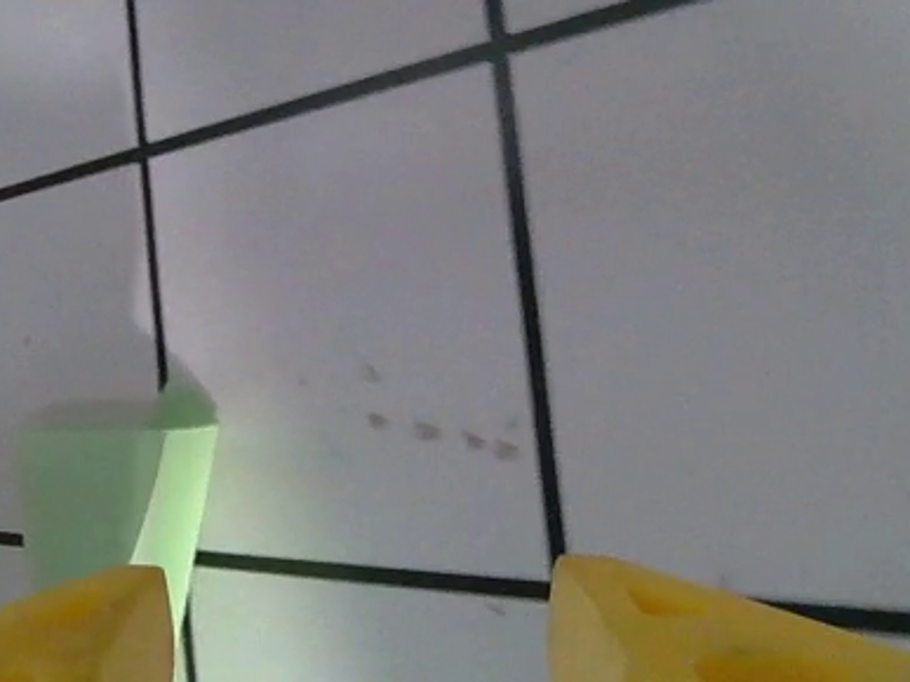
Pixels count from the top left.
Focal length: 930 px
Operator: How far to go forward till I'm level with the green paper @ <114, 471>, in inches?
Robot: Approximately 4.9 in.
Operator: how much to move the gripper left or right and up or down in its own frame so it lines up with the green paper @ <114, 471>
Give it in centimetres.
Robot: Move the gripper 6.0 cm to the left and 8.2 cm down.
